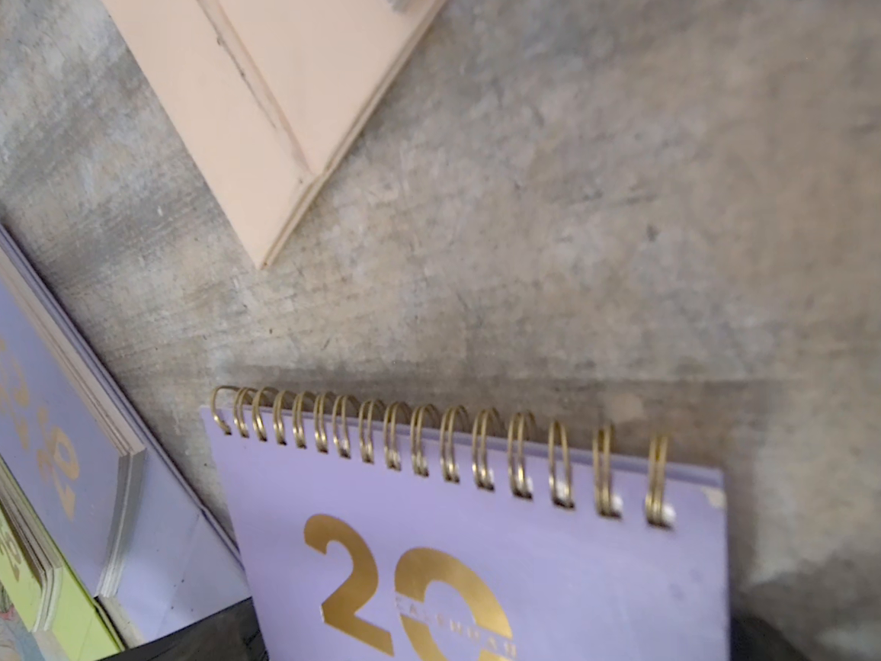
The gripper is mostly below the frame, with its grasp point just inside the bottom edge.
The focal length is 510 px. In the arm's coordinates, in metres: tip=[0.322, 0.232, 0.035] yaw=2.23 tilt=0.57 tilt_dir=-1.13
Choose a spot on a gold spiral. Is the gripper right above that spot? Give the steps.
Gold spiral: pixel (419, 453)
Spot straight below the gripper: (525, 611)
Error right in the image ≈ -0.027 m
Error up in the image ≈ 0.025 m
Image right, in the arm's axes = (cos(yaw), sin(yaw)) = (cos(2.23), sin(2.23)) = (-0.612, 0.790)
Image up, in the arm's axes = (-sin(yaw), cos(yaw)) = (-0.790, -0.612)
Move = error right × image right + error up × image up = -0.027 × (-0.612, 0.790) + 0.025 × (-0.790, -0.612) = (-0.003, -0.037) m
Target = tip + move = (0.322, 0.232) + (-0.003, -0.037) = (0.319, 0.195) m
Distance to move = √((-0.003)² + (-0.037)²) = 0.037 m
Lined up (within 0.02 m)? 0.037 ≥ 0.02, so no
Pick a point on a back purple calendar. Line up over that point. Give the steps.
Back purple calendar: pixel (495, 637)
Spot straight below the gripper: (525, 611)
Error right in the image ≈ -0.007 m
Error up in the image ≈ -0.010 m
Image right, in the arm's axes = (cos(yaw), sin(yaw)) = (cos(2.23), sin(2.23)) = (-0.612, 0.790)
Image up, in the arm's axes = (-sin(yaw), cos(yaw)) = (-0.790, -0.612)
Move = error right × image right + error up × image up = -0.007 × (-0.612, 0.790) + (-0.010) × (-0.790, -0.612) = (0.012, 0.001) m
Target = tip + move = (0.322, 0.232) + (0.012, 0.001) = (0.334, 0.233) m
Distance to move = √(0.012² + 0.001²) = 0.012 m
Lined up before the move (within 0.02 m)? 0.012 < 0.02, so yes
